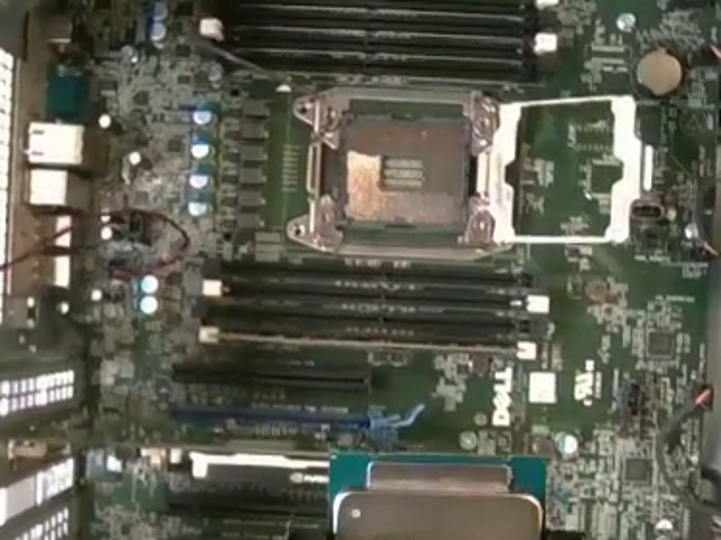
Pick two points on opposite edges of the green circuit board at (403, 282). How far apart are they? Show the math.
Actual span ≈ 27.8 cm
Edge pixels: (103, 288), (706, 276)
Apparent span = √((706 − 103)² + (288 − 276)²) = 603 px
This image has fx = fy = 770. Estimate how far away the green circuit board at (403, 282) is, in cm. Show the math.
Depth = focal length × actual span / apparent span = 770 × 27.8 / 603 = 35.5 cm
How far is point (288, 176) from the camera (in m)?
0.349
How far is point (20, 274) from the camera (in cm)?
32.1
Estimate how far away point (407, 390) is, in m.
0.352
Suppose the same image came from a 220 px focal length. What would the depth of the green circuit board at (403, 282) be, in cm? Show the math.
Depth = focal length × actual span / apparent span = 220 × 27.8 / 603 = 10.1 cm
